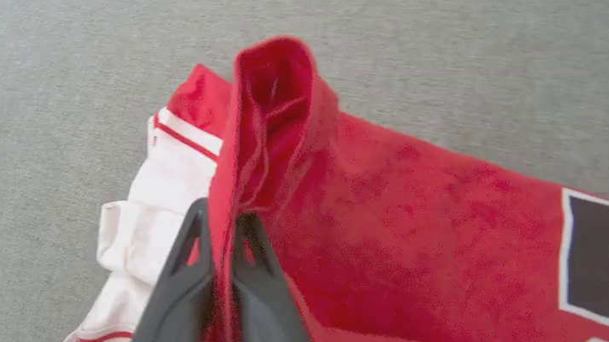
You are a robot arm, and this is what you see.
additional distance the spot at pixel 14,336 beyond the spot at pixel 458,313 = 52mm
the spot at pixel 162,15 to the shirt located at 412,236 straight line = 240mm
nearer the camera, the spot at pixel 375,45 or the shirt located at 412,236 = The shirt located at 412,236
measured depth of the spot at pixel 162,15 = 310mm
